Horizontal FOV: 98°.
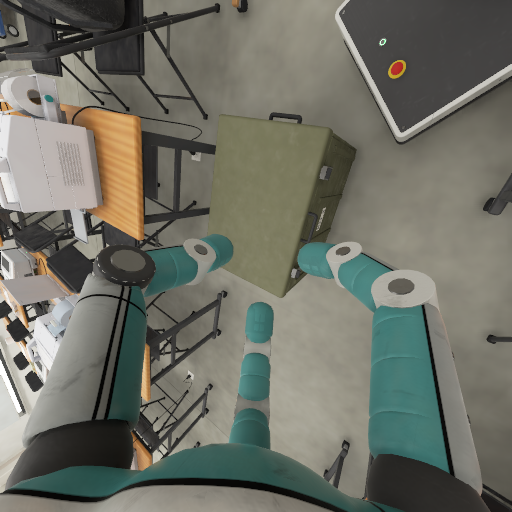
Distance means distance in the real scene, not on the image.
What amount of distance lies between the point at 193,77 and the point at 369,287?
5.898ft

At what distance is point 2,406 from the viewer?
193.16 inches

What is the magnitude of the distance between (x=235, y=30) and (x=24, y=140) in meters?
1.15

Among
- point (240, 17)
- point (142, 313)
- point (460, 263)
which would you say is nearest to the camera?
point (142, 313)

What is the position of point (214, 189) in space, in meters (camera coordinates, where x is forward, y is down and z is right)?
(0.936, -0.280, -0.175)

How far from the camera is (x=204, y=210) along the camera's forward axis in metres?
1.23

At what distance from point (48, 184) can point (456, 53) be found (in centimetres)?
136.1

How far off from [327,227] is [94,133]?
108.3 centimetres

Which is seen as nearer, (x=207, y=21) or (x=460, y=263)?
(x=460, y=263)

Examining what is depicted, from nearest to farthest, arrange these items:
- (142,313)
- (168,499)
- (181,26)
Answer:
(168,499) < (142,313) < (181,26)

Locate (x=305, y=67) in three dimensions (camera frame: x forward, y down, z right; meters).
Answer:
(1.058, -0.897, 0.236)

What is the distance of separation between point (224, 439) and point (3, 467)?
281.78 inches

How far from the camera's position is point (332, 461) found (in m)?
1.63

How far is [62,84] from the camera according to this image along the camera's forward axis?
2.24 metres

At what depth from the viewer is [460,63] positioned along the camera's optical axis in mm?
631

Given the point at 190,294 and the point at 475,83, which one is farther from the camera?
the point at 190,294

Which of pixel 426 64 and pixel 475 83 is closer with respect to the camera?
pixel 475 83

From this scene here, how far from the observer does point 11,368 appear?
4861 mm

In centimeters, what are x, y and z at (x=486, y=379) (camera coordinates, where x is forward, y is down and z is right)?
(100.0, 55.6, 103.7)

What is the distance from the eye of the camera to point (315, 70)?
104.0 cm

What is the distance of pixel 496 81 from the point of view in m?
0.63

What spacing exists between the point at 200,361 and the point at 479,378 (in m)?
2.05

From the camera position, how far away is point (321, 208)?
35.21 inches
